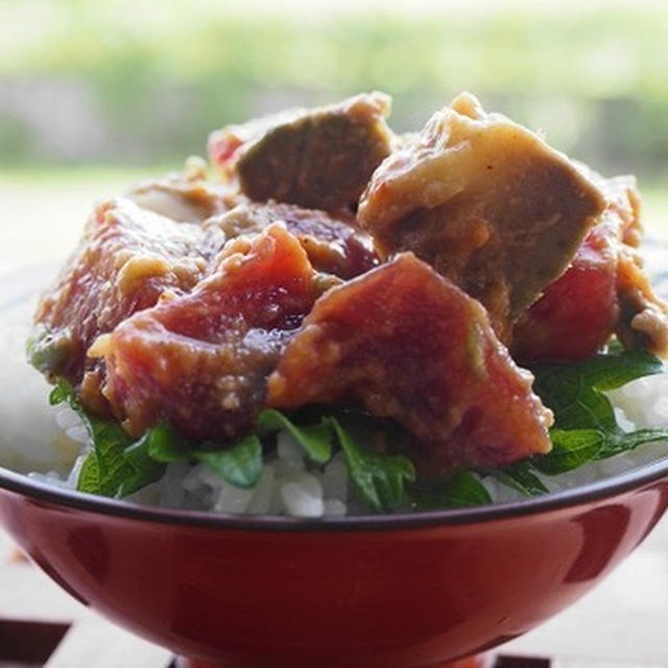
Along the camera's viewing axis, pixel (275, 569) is 0.266 m out.
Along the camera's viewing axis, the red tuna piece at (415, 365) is 0.270 m out.
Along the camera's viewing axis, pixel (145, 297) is 0.286 m out.
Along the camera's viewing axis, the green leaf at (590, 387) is 0.295 m out.
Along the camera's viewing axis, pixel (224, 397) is 0.267 m out.
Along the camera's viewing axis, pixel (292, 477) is 0.270 m out.
